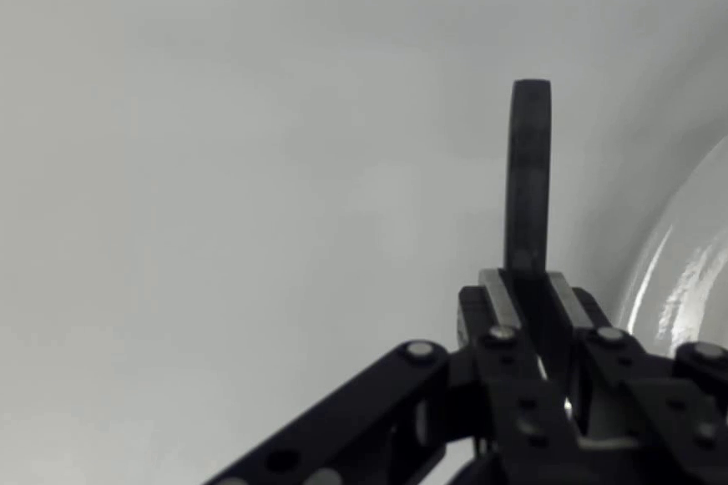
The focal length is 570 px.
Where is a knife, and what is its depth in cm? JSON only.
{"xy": [529, 173], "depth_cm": 16.0}
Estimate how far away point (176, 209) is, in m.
0.23
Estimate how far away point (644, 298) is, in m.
0.20
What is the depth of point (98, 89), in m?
0.22
